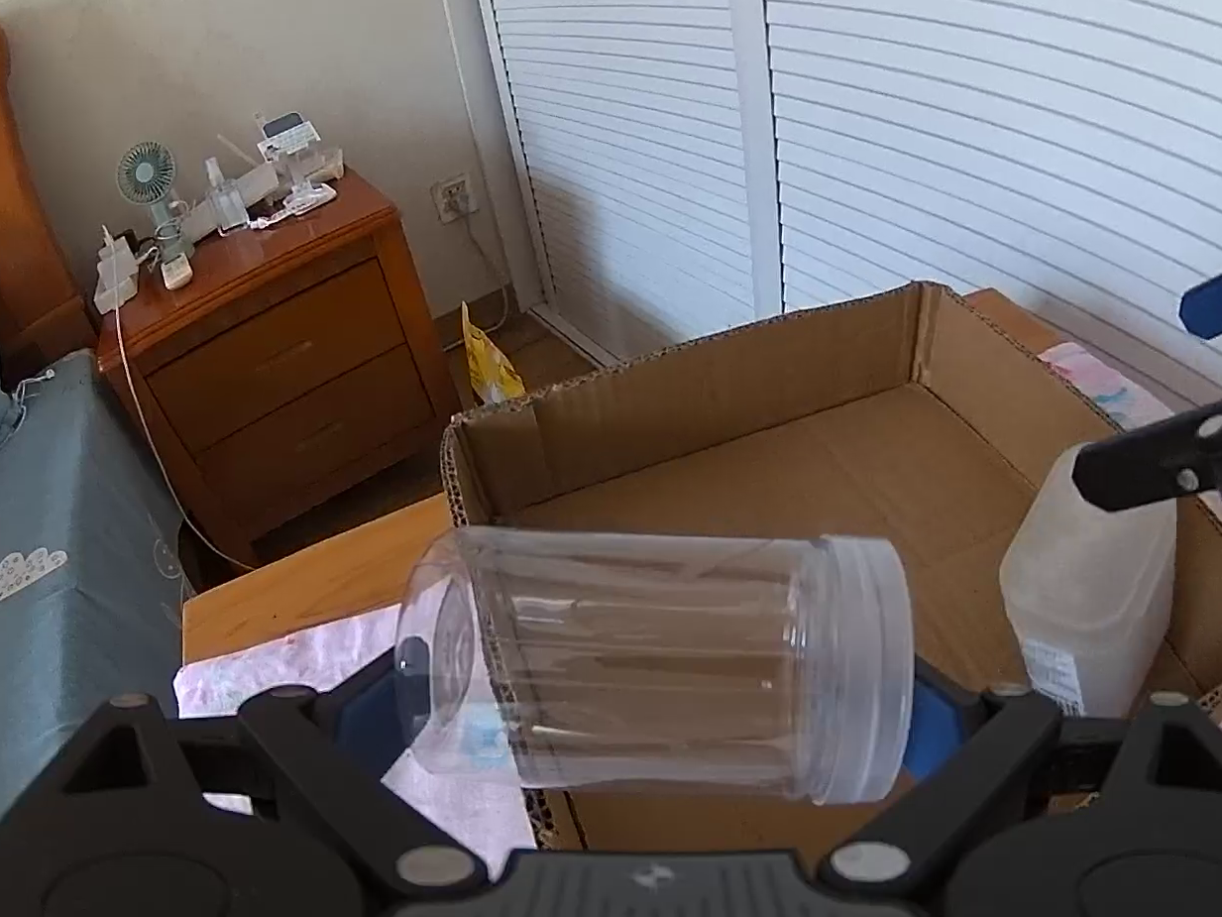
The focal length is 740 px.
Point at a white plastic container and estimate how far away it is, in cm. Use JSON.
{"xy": [740, 664], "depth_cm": 11.8}
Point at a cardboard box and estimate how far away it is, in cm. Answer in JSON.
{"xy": [895, 413], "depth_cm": 37.0}
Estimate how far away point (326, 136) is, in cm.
114.4
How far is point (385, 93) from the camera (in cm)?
116.7
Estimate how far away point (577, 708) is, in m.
0.118
